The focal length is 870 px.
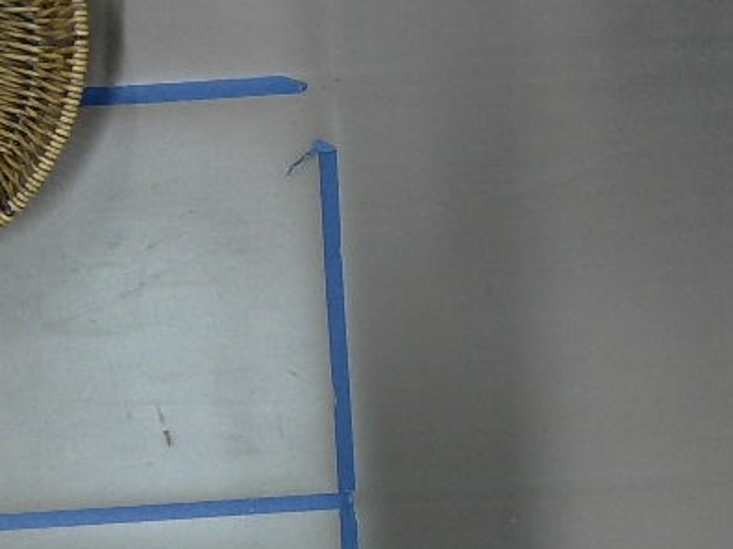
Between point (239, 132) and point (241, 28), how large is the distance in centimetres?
5.3

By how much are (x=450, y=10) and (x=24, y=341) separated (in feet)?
0.953

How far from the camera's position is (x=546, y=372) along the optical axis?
0.485 metres

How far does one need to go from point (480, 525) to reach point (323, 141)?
237 mm

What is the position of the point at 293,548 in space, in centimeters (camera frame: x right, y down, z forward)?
(-4.2, 15.9, 49.5)

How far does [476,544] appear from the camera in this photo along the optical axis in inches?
19.63

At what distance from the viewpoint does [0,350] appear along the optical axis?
47.3 cm

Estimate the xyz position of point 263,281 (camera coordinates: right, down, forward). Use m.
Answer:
(-0.056, 0.004, 0.473)

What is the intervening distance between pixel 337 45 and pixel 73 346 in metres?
0.218

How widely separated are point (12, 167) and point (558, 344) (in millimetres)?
306

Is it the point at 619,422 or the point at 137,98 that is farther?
the point at 619,422

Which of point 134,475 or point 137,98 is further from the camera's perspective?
point 134,475

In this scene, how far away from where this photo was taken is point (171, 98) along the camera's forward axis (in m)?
0.457

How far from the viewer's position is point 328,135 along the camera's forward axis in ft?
1.518

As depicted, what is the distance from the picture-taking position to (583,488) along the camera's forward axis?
0.496 meters

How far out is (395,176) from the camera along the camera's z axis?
467 millimetres

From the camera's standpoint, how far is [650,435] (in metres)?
0.493

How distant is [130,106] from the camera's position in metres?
0.456

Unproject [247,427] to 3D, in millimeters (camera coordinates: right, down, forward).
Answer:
(-67, 87, 484)

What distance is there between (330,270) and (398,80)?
108 mm
